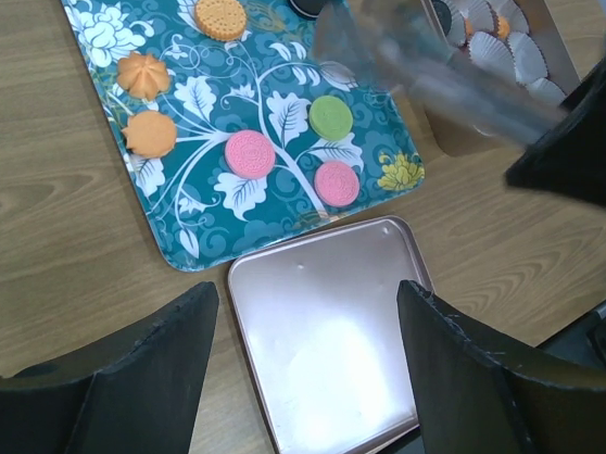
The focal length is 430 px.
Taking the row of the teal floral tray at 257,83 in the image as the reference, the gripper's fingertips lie below it.
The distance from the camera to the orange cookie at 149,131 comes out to 33.6 cm.
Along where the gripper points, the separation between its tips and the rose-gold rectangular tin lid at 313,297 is 11.7 cm.
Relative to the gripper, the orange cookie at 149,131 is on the left.
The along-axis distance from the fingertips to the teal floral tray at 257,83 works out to 28.4 cm.
